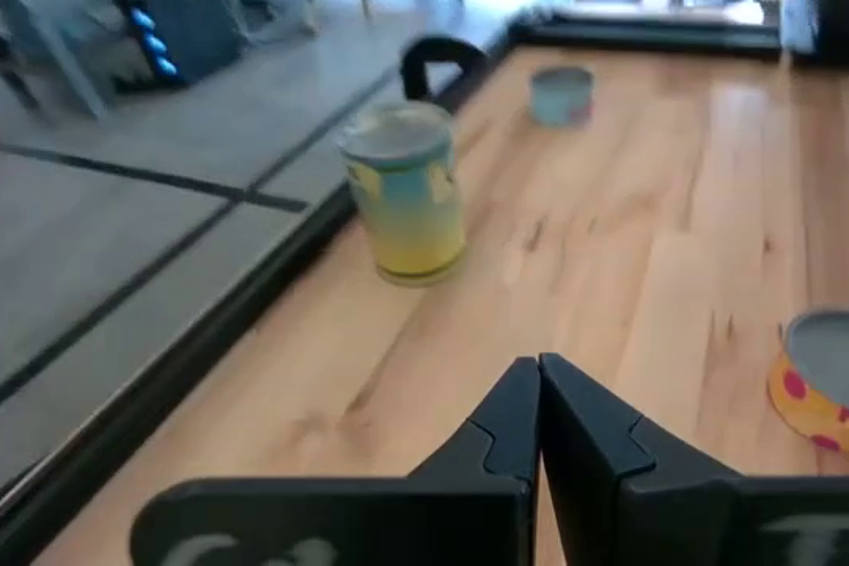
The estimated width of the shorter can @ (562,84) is 56 mm.
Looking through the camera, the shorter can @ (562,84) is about 488 mm away.
